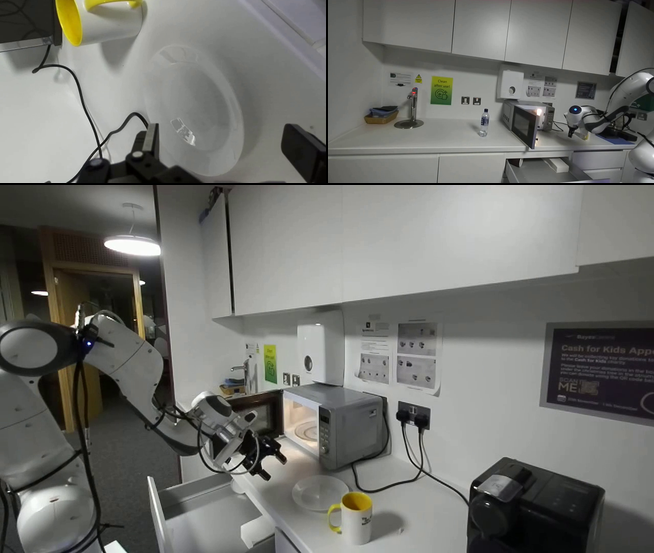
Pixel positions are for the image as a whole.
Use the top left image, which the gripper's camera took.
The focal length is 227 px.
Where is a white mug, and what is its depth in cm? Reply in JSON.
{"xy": [115, 23], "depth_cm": 31.6}
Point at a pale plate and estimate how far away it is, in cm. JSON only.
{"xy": [194, 100], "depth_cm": 31.2}
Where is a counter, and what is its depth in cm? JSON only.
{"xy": [275, 94], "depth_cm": 22.7}
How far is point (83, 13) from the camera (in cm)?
28.1
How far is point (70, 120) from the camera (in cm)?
68.9
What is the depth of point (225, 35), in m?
0.25
